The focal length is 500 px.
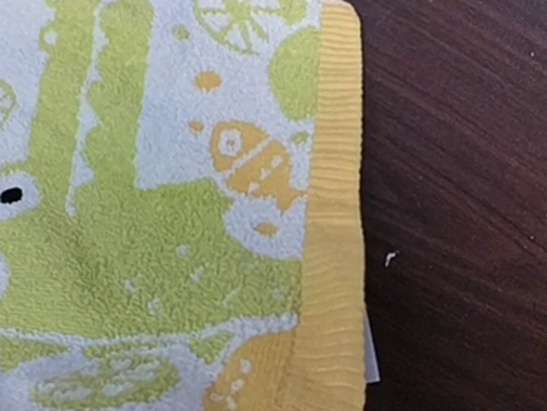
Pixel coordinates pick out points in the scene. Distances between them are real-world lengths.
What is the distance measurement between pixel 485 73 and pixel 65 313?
225mm

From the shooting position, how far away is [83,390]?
0.13 meters

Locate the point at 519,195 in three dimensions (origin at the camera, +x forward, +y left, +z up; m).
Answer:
(0.219, -0.116, 0.007)

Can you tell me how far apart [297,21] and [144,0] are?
0.07m

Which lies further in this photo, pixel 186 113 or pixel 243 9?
pixel 243 9

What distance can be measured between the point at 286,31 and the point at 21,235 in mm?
144

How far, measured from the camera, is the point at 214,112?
0.660 ft

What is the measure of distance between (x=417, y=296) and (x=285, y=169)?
0.237 ft

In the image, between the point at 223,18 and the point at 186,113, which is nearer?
the point at 186,113

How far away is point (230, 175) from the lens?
19.0 cm

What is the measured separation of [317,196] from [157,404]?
0.324 feet

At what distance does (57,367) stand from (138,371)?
2.8cm

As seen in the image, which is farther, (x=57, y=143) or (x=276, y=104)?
(x=276, y=104)

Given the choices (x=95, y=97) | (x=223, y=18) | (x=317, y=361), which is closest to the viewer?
(x=317, y=361)

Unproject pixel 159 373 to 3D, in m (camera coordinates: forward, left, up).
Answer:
(0.136, 0.033, -0.048)

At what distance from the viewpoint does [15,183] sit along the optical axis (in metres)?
0.18

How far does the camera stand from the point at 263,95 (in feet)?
0.68

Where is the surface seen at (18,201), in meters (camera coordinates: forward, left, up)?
(0.173, 0.096, 0.003)

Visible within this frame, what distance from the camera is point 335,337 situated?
0.15 metres

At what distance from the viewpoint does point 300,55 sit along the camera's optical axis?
21.8 cm

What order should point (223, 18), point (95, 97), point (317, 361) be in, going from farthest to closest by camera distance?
point (223, 18), point (95, 97), point (317, 361)

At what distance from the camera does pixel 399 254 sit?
7.79 inches

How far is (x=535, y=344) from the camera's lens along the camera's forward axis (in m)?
0.20
